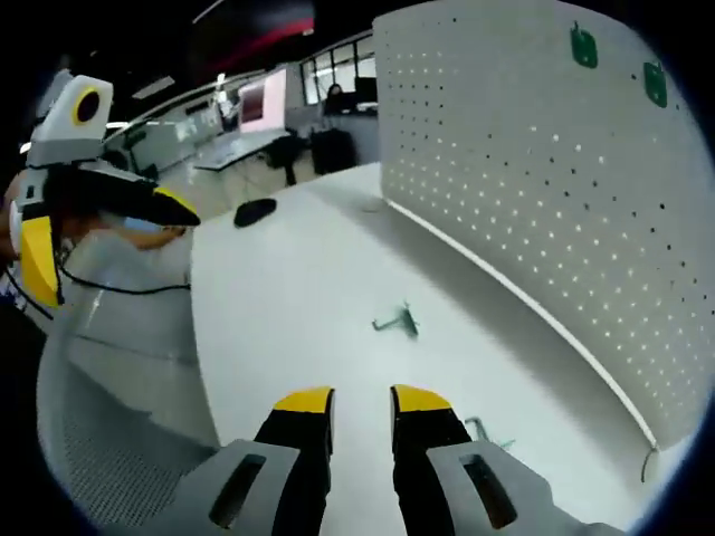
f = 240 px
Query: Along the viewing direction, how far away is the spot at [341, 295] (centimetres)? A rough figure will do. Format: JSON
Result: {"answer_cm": 29}
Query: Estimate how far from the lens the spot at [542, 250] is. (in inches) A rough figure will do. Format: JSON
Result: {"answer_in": 8}
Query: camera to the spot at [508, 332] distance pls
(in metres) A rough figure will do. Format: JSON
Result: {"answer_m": 0.23}
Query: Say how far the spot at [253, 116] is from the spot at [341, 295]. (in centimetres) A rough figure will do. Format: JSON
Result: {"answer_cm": 82}
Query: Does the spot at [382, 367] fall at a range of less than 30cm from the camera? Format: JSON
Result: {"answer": true}
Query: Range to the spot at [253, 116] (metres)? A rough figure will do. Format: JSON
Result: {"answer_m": 0.66}
